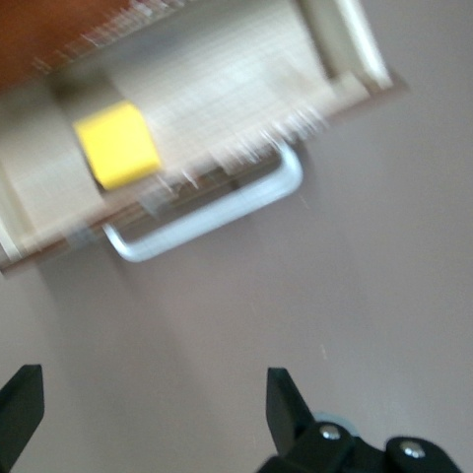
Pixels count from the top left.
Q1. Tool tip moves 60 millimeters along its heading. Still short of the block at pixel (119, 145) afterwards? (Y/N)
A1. Y

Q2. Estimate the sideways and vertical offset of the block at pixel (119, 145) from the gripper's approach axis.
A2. left: 37 millimeters; up: 115 millimeters

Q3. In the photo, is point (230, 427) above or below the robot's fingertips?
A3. below

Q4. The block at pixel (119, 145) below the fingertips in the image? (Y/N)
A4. N

